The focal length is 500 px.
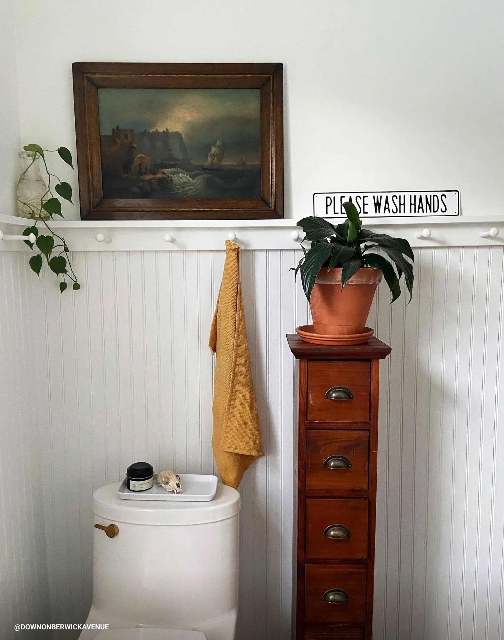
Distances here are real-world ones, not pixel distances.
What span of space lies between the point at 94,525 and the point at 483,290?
1.26m

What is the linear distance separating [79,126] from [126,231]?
0.32m

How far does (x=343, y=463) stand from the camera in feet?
3.92

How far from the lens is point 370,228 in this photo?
4.63 ft

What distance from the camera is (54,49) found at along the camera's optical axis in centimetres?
141

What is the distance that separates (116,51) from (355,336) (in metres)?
1.03

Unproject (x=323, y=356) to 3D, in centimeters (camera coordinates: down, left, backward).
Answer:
(8, -17, -117)

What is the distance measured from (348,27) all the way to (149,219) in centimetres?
77

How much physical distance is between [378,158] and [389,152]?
0.04m

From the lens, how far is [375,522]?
1.42 meters

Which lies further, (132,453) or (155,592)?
(132,453)

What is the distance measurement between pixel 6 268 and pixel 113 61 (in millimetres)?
653

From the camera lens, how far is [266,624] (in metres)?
1.54

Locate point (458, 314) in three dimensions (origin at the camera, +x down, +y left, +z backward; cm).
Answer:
(-2, -60, -146)

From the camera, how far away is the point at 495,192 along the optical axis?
1.45 metres

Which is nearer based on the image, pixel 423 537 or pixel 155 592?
pixel 155 592

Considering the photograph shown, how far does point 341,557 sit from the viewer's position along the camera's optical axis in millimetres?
1232

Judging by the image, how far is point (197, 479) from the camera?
141cm

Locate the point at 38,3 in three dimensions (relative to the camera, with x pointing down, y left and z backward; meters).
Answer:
(-0.88, 0.60, -1.40)

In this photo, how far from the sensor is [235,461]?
143 centimetres
